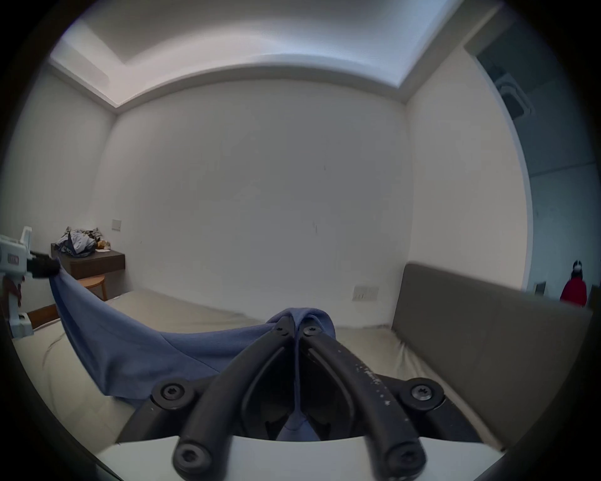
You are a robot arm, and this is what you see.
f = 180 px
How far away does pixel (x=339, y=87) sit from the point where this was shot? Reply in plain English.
Seen from the camera, pixel (x=339, y=87) lies at a depth of 42.0 inches.
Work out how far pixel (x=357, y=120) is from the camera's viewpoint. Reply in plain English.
Pixel (x=357, y=120) has a depth from the camera of 42.4 inches.
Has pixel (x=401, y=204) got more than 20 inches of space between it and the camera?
Yes
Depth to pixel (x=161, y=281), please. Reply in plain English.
Pixel (x=161, y=281) sits 42.8 inches from the camera.
